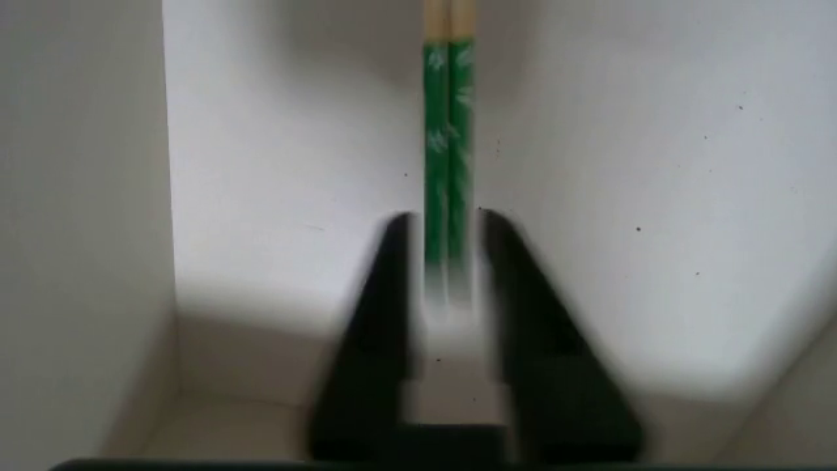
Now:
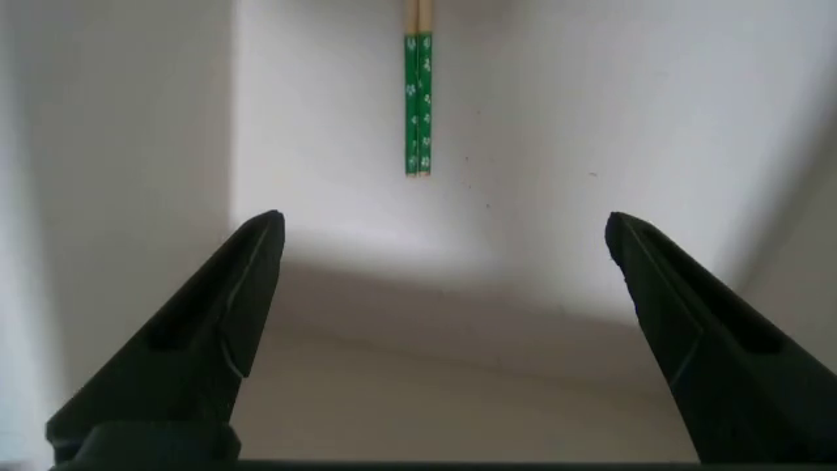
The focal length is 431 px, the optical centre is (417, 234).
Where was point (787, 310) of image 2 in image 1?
out of view
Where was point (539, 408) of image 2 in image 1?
out of view
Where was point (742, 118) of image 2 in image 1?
out of view
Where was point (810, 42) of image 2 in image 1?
out of view
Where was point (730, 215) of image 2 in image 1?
[806, 278]
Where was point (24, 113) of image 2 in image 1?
out of view
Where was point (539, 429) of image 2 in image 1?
out of view
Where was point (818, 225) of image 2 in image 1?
out of view
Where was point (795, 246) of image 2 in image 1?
out of view
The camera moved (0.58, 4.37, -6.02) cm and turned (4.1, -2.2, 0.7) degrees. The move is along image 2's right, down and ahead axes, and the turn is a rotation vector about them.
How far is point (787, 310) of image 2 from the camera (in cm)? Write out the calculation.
Match in image 1: out of view, so can't triangulate
Depth ~ 23.2 cm
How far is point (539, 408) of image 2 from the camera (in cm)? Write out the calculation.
Match in image 1: out of view, so can't triangulate
Depth ~ 26.9 cm
